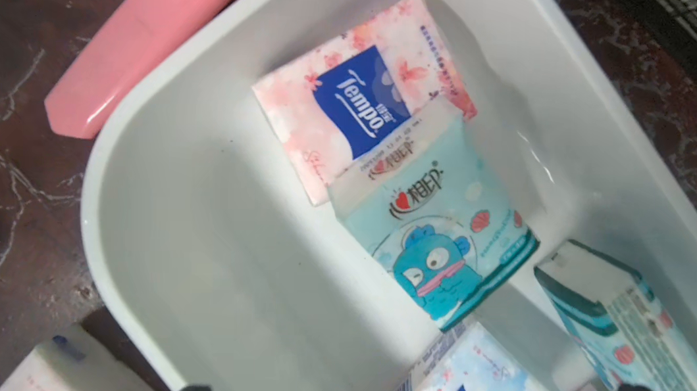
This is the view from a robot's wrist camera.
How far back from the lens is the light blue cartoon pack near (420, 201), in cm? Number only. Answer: 15.3
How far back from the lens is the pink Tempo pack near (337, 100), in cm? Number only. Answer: 17.1
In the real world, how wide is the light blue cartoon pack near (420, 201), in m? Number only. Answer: 0.051
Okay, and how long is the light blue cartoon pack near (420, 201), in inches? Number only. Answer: 2.9
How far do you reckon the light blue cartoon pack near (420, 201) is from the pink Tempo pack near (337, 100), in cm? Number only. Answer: 5.0
